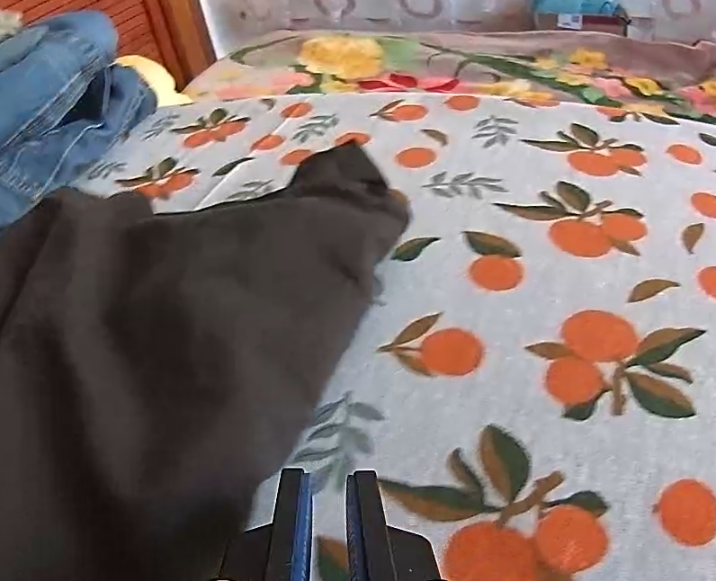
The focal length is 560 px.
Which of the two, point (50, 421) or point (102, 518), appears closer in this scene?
point (102, 518)

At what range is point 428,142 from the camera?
11.23 inches

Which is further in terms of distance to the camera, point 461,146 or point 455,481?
point 461,146

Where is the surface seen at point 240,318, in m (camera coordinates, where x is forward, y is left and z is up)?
(0.167, 0.035, -0.008)

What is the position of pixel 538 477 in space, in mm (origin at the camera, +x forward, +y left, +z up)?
(141, -50, -50)

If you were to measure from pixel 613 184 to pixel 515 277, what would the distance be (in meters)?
0.080

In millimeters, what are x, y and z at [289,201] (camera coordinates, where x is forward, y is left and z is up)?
(212, 26, 35)

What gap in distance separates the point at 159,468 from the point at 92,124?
11.64 inches

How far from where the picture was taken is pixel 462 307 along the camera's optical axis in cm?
19.5

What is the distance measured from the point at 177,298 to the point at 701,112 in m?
0.965

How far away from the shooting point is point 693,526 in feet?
0.388

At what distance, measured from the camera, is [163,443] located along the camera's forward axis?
0.449 ft

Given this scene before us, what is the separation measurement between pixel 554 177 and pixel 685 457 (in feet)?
0.486

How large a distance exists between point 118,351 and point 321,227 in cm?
8.3

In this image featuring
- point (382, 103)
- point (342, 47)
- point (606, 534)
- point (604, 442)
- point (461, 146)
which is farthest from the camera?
point (342, 47)

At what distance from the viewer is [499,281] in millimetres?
201

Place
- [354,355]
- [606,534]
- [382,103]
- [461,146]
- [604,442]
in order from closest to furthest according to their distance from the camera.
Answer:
[606,534], [604,442], [354,355], [461,146], [382,103]

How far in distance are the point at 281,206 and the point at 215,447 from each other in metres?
0.103

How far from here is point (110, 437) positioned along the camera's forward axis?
5.49 inches

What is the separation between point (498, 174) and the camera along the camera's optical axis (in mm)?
254

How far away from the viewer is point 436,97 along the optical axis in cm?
32.8

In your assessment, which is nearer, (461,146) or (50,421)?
(50,421)

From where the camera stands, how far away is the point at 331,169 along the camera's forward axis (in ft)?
0.762
